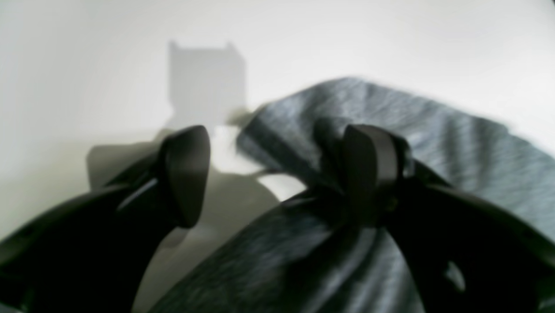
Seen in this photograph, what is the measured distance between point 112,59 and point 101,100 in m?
0.02

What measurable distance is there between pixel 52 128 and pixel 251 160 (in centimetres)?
9.3

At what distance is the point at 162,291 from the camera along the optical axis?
0.365ft

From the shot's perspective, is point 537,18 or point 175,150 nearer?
point 175,150

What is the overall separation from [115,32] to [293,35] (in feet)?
0.29

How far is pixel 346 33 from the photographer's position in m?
0.13

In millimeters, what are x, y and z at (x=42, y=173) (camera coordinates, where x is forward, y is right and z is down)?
(109, -106, 8)

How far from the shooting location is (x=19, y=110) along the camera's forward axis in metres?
0.11

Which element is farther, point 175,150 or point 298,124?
point 298,124

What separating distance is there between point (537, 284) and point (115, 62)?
164mm

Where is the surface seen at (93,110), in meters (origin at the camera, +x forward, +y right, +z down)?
(0.116, -0.088, -0.022)

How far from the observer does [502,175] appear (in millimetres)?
141

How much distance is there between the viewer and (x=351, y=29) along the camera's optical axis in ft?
0.44

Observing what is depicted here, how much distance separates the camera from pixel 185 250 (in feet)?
0.37

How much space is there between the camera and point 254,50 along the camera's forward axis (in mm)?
128

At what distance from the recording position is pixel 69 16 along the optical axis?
118 millimetres

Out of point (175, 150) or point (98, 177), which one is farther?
point (98, 177)
